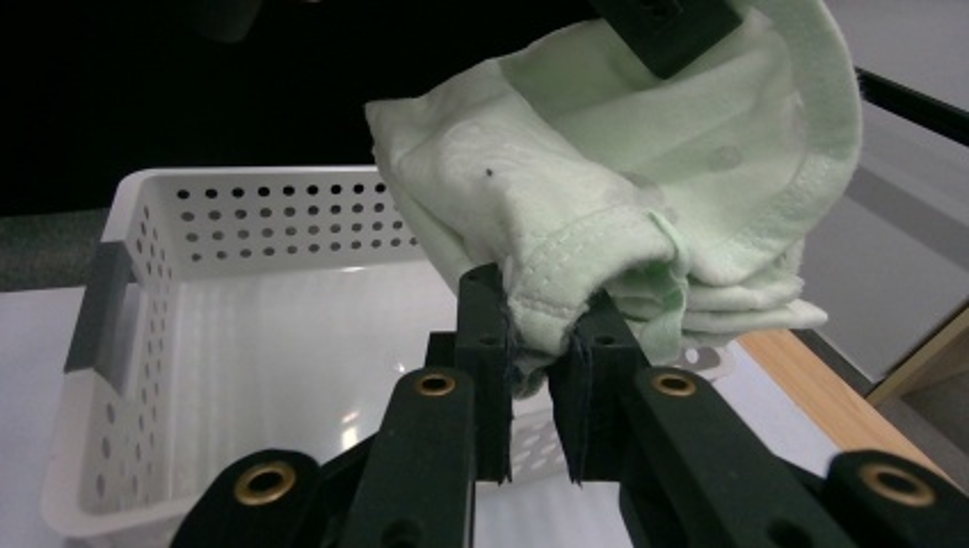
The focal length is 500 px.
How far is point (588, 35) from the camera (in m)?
0.137
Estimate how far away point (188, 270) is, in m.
0.323
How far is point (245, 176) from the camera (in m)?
0.300
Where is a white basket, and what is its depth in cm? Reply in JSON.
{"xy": [279, 307], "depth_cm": 33.0}
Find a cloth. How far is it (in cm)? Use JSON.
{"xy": [590, 174], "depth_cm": 11.1}
